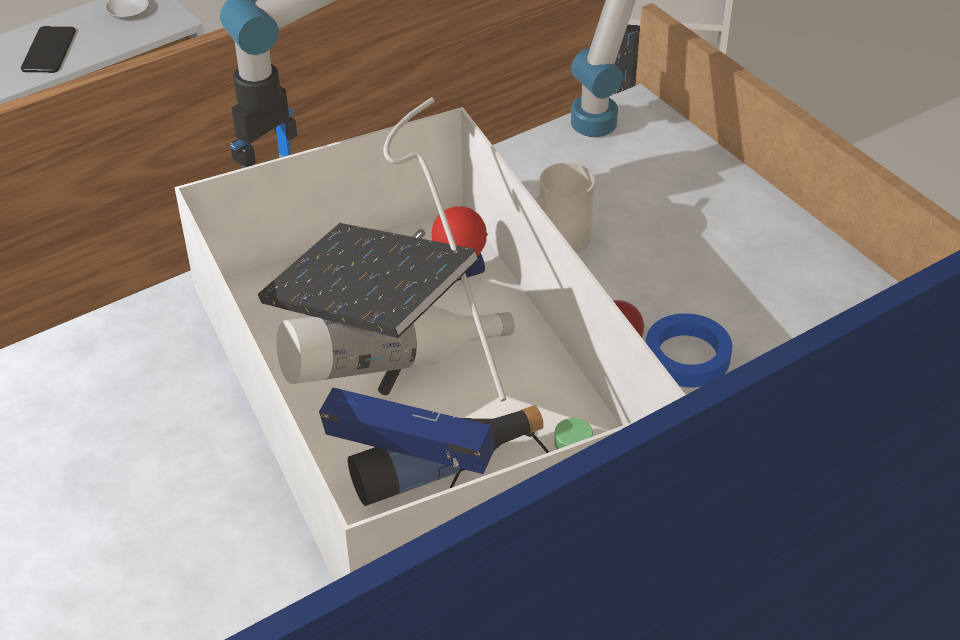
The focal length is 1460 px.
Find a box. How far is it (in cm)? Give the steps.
Location: (408, 430)
Endpoints: (321, 408), (493, 451)
Span in pixels = sqrt((493 - 321)^2 + (451 - 408)^2) = 177 px
Physical span: about 20.4 cm
Depth = focal length * physical span / span in pixels = 1460 * 20.4 / 177 = 168.3 cm
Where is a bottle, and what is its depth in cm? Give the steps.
Location: (374, 351)
Endpoints: (277, 353), (476, 328)
Span in pixels = sqrt((476 - 277)^2 + (353 - 328)^2) = 201 px
Physical span: about 25.3 cm
Depth = focal length * physical span / span in pixels = 1460 * 25.3 / 201 = 183.8 cm
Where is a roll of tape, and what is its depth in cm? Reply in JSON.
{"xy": [697, 330], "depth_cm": 187.2}
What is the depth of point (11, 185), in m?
1.889
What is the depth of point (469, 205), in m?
2.045
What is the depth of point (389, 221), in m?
2.031
